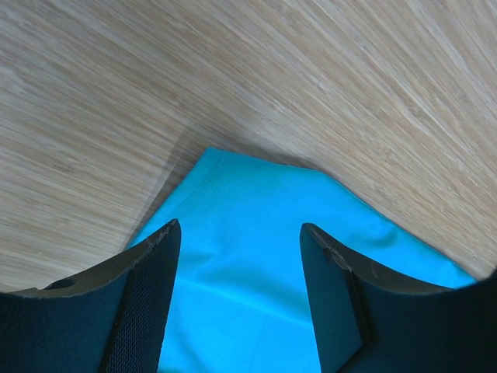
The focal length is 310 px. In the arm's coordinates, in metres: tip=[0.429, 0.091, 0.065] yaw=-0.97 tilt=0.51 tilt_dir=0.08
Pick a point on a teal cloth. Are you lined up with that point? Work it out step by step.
Teal cloth: pixel (238, 318)
Going straight down, the gripper lands at: (222, 185)
Error right in the image: about 0.011 m
Error up in the image: about -0.127 m
Image right, in the arm's axes = (cos(yaw), sin(yaw)) = (cos(-0.97), sin(-0.97)) = (0.565, -0.825)
Image up, in the arm's axes = (-sin(yaw), cos(yaw)) = (0.825, 0.565)
Move = error right * image right + error up * image up = 0.011 * (0.565, -0.825) + (-0.127) * (0.825, 0.565) = (-0.099, -0.081) m
New position = tip + move = (0.429, 0.091) + (-0.099, -0.081) = (0.330, 0.010) m
Distance to move = sqrt((-0.099)^2 + (-0.081)^2) = 0.128 m
Lined up (within 0.02 m)? 0.128 >= 0.02, so no
